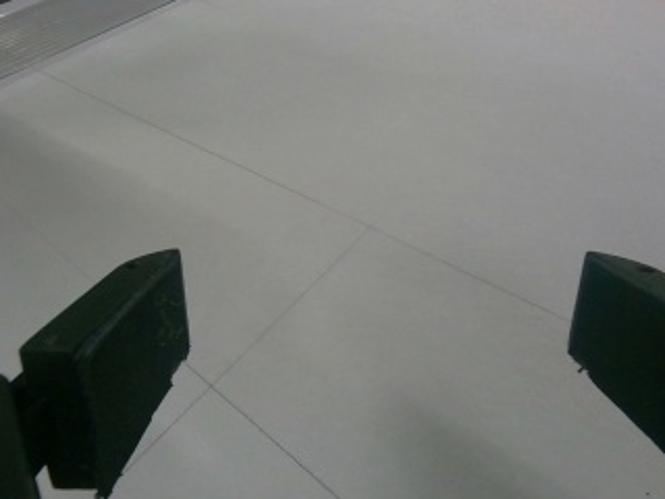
Question: From where this photo was taken, how far away is the spot at pixel (410, 134)? I need it in m. Return JSON.
Answer: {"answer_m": 0.244}

Question: From where this photo was taken, how far away is the spot at pixel (119, 337)? I need it in m. Return JSON.
Answer: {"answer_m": 0.069}

Question: From where this photo was taken, how far away is the spot at pixel (237, 285)? I need it in m. Return JSON.
Answer: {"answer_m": 0.186}

Question: From where this photo was taken, how far away is the spot at pixel (533, 381)? I need it in m. Return JSON.
Answer: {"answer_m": 0.145}

Question: From where this photo was taken, how far away is the spot at pixel (389, 115)? I need it in m. Return JSON.
Answer: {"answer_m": 0.259}

